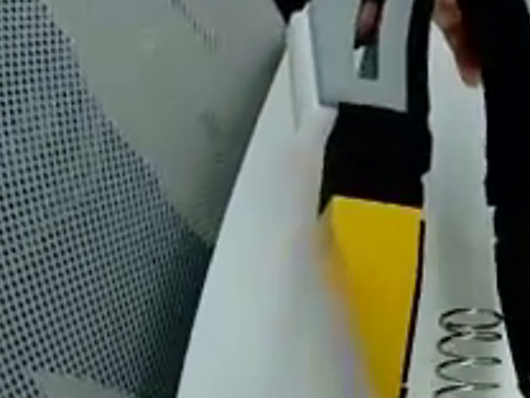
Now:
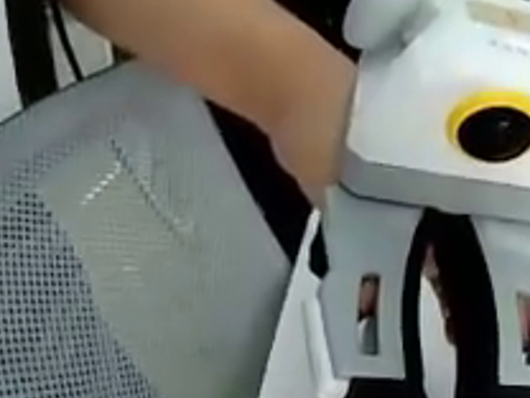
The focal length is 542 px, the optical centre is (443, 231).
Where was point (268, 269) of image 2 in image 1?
[265, 35]
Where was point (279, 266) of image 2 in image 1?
[276, 32]
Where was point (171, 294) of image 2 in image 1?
[161, 59]
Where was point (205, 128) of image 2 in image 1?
out of view
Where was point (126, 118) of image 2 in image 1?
out of view
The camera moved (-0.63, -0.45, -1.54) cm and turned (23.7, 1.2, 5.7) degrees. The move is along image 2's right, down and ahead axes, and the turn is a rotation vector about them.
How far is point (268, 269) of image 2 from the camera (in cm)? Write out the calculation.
Match in image 1: (265, 35)
Lens distortion: too large to triangulate
Depth by eye ≈ 35.8 cm
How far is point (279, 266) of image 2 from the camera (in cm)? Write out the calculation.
Match in image 1: (276, 32)
Lens distortion: too large to triangulate
Depth by eye ≈ 37.1 cm
